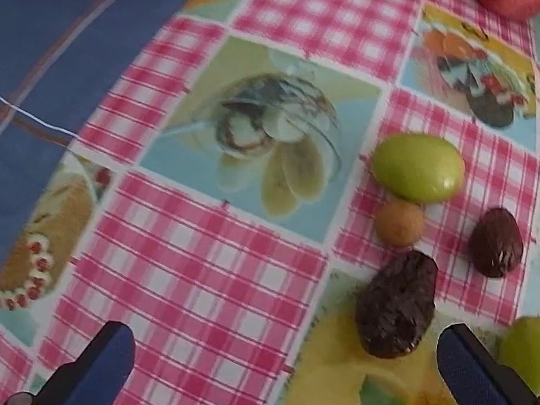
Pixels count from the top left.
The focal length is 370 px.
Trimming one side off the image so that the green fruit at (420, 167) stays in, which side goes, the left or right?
left
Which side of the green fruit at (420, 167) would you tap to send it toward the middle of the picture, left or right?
right
